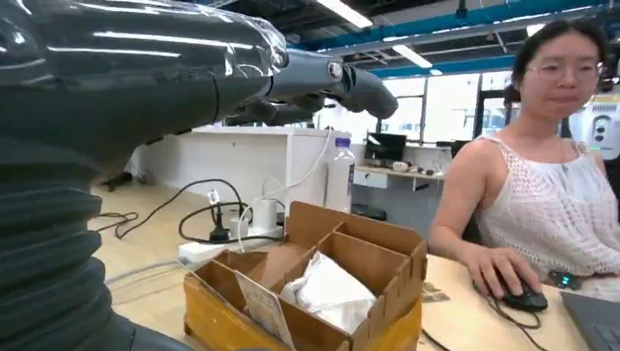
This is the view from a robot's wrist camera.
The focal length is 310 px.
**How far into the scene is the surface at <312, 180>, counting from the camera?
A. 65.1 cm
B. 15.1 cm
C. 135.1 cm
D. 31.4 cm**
A

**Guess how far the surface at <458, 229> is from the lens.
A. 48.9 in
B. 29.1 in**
B

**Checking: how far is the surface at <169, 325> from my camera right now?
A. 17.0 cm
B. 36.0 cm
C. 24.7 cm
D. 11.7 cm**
B

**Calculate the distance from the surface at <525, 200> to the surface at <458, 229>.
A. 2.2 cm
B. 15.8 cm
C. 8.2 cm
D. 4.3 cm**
B

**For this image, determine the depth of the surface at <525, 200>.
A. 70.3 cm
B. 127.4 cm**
A

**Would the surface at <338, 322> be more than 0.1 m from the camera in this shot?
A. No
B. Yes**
B

